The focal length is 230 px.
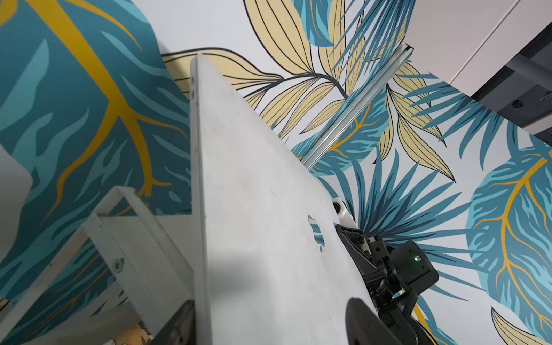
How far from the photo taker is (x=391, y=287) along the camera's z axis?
0.391 metres

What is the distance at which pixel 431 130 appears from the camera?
651mm

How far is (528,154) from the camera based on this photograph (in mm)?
585

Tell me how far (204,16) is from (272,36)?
105mm

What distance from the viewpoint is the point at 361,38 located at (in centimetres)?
48.5

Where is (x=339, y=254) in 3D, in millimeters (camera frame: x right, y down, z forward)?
(76, 92, 282)

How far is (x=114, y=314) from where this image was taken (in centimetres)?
26.0

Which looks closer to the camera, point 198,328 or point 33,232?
point 198,328

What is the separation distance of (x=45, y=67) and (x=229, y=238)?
159mm

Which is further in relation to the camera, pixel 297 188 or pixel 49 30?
pixel 297 188

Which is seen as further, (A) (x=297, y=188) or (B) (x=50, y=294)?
(B) (x=50, y=294)

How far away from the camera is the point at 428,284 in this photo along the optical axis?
1.263ft

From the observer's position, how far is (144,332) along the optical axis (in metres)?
0.260

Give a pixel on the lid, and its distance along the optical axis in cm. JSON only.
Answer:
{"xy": [264, 221], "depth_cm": 15.2}

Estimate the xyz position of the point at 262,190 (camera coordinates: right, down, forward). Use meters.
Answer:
(-0.010, 0.012, 0.171)

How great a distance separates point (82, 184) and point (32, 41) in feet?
0.411

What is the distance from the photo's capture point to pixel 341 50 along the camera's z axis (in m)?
0.457

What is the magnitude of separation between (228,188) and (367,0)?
1.430 feet
